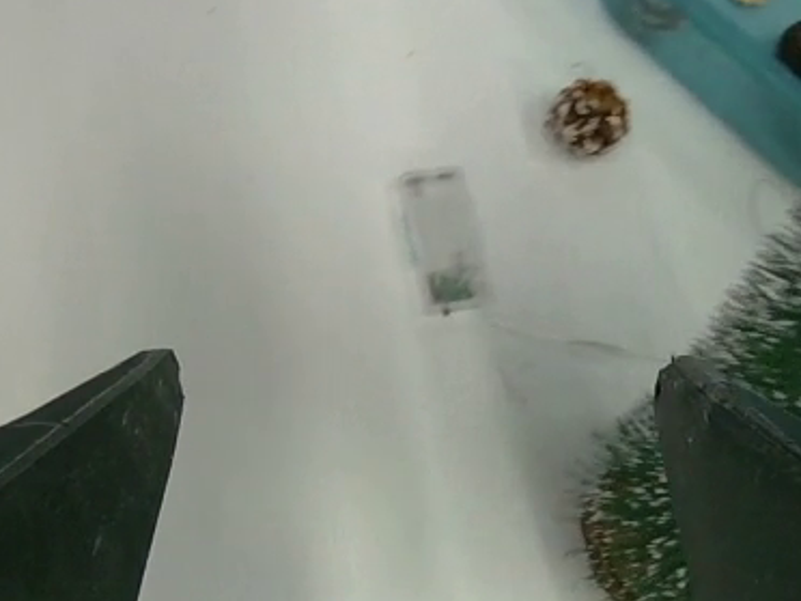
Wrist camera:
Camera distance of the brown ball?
18 in
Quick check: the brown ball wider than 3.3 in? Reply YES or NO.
NO
